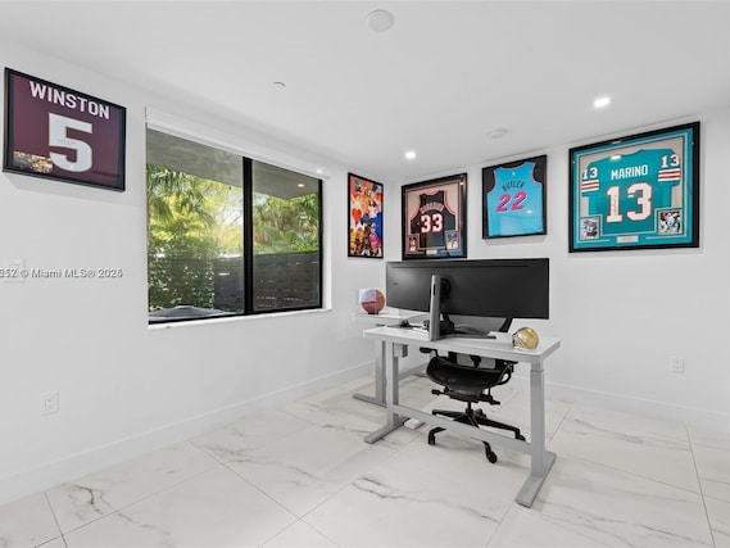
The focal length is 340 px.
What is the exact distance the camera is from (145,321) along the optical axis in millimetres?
2385

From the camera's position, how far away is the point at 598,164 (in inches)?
121

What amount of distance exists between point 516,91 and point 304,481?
2.88 m

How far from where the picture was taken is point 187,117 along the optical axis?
8.54ft

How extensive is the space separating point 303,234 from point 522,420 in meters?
2.70

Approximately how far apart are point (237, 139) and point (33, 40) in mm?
1250

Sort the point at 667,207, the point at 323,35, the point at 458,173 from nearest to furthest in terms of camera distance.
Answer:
the point at 323,35 → the point at 667,207 → the point at 458,173

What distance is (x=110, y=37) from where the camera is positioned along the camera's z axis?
185cm

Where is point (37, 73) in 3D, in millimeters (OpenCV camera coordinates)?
(-1859, -1137, 1959)

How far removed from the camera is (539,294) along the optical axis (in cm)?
205

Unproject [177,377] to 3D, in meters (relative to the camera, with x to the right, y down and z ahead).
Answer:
(-1.38, 0.77, 2.53)

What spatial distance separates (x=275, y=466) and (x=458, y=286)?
5.46ft

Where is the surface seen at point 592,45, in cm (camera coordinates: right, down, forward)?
(125, -125, 186)

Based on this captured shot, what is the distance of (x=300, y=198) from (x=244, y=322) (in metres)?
1.45

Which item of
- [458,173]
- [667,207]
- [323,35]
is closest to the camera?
[323,35]

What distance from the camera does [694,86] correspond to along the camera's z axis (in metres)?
2.28

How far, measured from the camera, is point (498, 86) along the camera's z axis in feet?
7.49

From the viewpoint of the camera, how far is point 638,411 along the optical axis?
9.57 ft

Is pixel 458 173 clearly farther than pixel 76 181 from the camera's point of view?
Yes

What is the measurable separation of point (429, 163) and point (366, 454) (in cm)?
302

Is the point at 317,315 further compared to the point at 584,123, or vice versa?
the point at 317,315

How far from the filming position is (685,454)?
89.3 inches

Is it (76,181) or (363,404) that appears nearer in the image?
(76,181)
